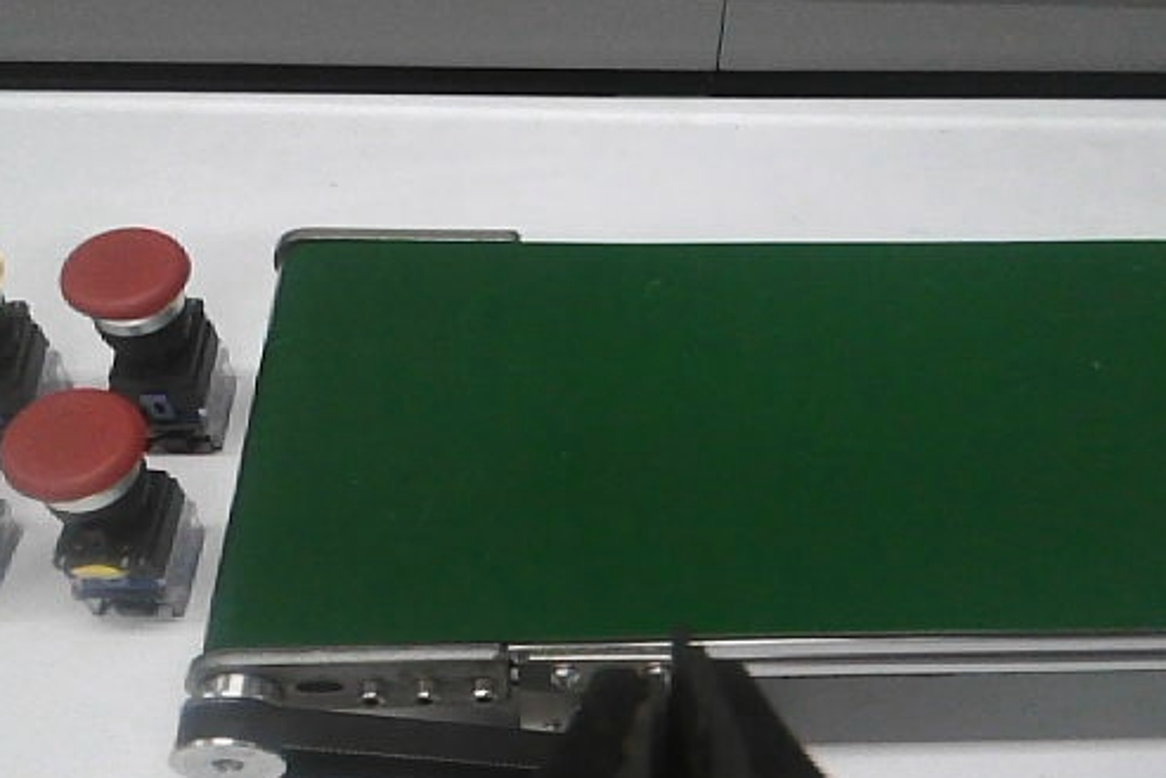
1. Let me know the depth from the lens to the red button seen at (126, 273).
369 millimetres.
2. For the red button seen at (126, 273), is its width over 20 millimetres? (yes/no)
Yes.
